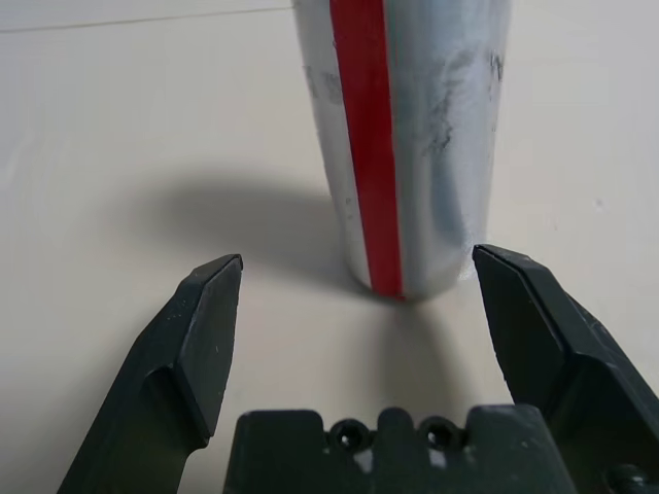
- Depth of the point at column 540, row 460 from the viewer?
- Approx. 56 mm.
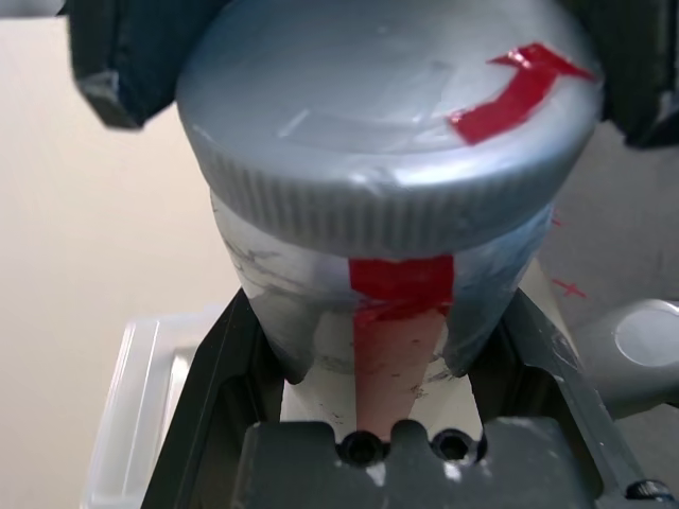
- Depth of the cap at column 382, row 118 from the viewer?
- Approx. 47 mm.
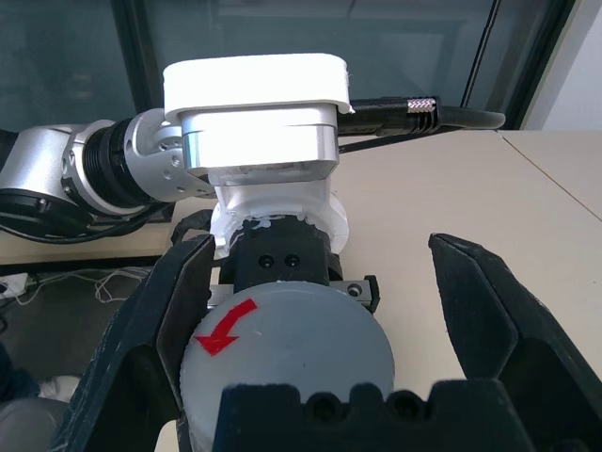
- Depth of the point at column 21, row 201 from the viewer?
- Approx. 253 mm.
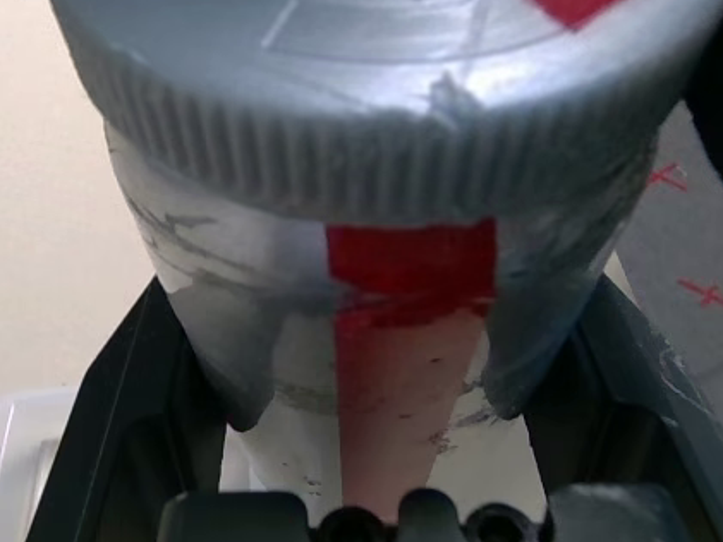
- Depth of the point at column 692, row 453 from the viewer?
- Approx. 76 mm.
